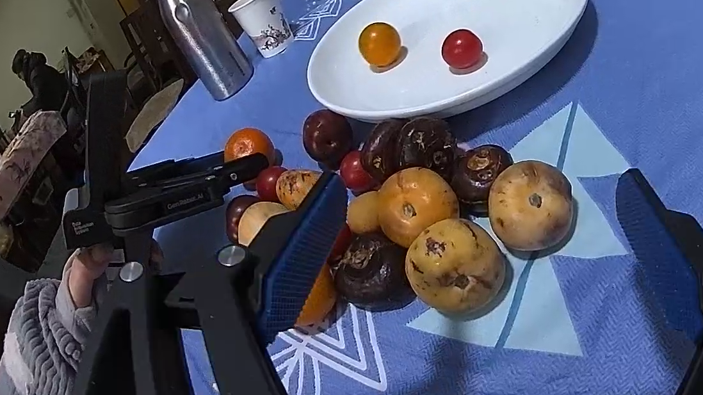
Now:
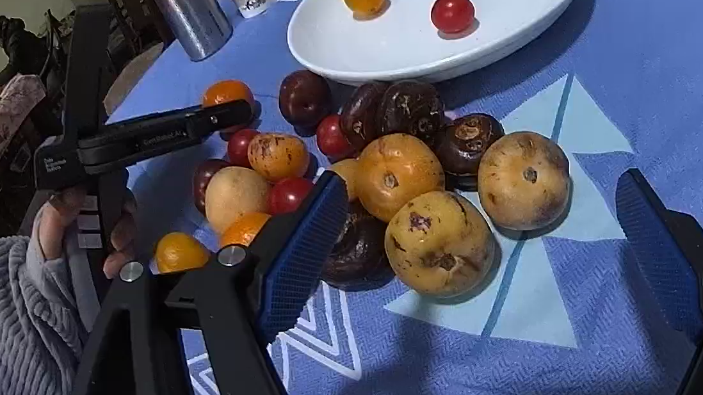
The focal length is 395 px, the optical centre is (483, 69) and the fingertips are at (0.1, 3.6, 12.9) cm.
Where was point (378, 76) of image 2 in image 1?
[394, 114]
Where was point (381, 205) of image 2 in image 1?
[401, 232]
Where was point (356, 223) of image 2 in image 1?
[379, 249]
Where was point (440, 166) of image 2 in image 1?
[454, 195]
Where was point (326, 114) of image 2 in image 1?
[348, 150]
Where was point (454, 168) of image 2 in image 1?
[468, 197]
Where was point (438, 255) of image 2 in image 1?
[452, 275]
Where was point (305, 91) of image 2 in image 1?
[327, 130]
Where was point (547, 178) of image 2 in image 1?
[550, 203]
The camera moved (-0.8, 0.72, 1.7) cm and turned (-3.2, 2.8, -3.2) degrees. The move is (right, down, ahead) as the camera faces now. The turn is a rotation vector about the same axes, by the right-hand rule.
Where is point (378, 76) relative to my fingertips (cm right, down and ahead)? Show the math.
Same point in image 1: (394, 114)
Lens distortion: small
With the camera's turn undone = (394, 114) rotated by (3.2, -2.8, 3.2) degrees = (372, 87)
Disparity in y = 87 − 76 = 11 px
Pixels from centre = 87 − 69 = 18 px
Depth = (focal length × move down − pixels from centre × move ahead) / disparity = (395 × 0.72 − 18 × 1.7) / 11 = (284.4 − 30.6) / 11 = 253.8 / 11 = 23.1 cm
Right of the camera ≈ -6.3 cm
Down from the camera ≈ 0.4 cm
Offset = (right, down, depth) − fingertips = (-6.3, 0.4, 23.1) − (0.1, 3.6, 12.9) = (-6.4, -3.2, 10.2) cm
Is that point where the fingertips would close? no
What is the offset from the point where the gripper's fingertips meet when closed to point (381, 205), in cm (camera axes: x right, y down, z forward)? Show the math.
Same point in image 1: (401, 232)
Lens distortion: too large to triangulate
Estimated depth ≈ 17.2 cm
Right of the camera ≈ -4.7 cm
Down from the camera ≈ 6.3 cm
Offset = (right, down, depth) − fingertips = (-4.7, 6.3, 17.2) − (0.1, 3.6, 12.9) = (-4.8, 2.7, 4.3) cm
Is that point where the fingertips would close? no
